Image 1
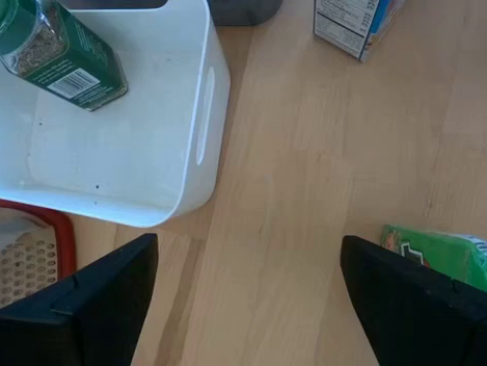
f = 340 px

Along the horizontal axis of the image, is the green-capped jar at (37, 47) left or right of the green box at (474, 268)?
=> left
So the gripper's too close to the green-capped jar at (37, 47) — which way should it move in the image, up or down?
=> down
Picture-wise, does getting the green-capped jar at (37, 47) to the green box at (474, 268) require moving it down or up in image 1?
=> down
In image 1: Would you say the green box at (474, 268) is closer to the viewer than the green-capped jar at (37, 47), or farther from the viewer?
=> closer
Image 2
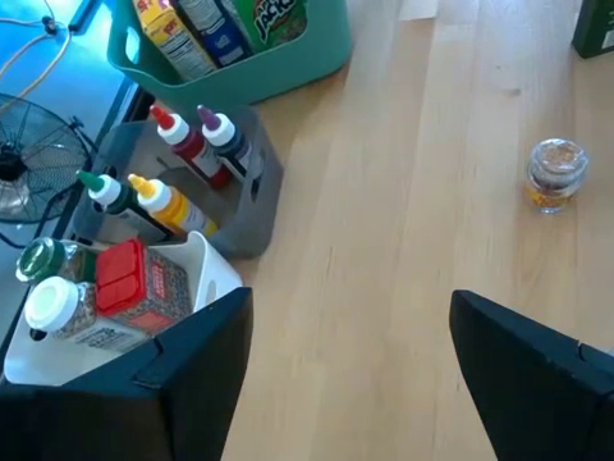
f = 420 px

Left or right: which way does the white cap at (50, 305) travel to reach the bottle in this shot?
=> right
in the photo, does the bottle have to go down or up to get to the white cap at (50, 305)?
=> down
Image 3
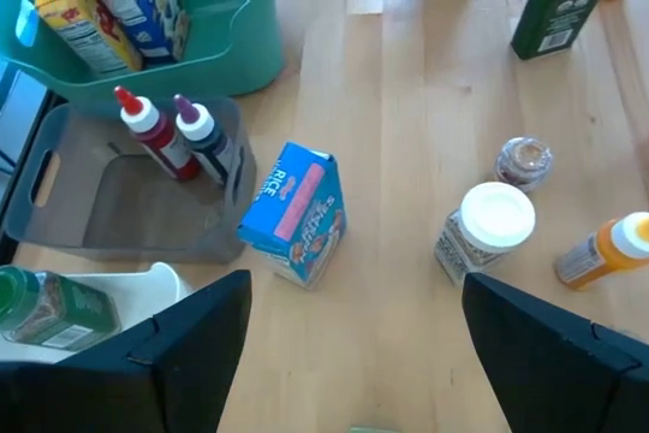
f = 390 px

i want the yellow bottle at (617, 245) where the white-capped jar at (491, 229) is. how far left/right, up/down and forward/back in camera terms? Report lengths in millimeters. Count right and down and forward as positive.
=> -87, -11, -9
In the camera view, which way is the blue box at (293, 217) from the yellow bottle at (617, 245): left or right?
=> left
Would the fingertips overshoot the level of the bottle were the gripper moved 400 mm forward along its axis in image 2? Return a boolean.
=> True
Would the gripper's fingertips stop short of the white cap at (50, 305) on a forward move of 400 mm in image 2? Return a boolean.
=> False
